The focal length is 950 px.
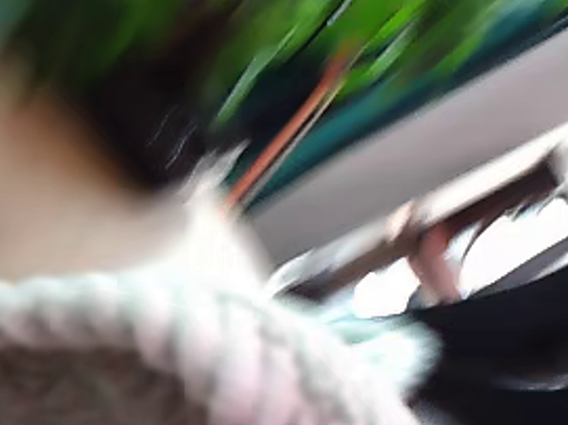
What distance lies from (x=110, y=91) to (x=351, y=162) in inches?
57.35

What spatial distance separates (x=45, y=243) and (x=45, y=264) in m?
0.019

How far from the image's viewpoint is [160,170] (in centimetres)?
75.3

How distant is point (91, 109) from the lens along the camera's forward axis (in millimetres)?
668

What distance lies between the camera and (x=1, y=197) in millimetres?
600

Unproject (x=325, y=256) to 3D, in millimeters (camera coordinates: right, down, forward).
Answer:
(105, 110, 2357)

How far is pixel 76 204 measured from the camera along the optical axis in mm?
677

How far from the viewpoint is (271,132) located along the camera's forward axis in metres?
1.140

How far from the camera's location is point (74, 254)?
637 millimetres

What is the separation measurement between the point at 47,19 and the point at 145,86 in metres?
0.083

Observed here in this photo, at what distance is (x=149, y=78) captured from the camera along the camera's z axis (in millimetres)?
655

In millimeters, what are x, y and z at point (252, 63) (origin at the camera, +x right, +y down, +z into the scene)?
(-21, -102, 658)

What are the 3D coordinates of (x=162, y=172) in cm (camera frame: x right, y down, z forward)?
(-9.5, -3.1, 75.4)

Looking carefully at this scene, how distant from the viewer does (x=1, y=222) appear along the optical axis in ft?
1.915

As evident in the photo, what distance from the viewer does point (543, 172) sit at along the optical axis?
2.185 meters
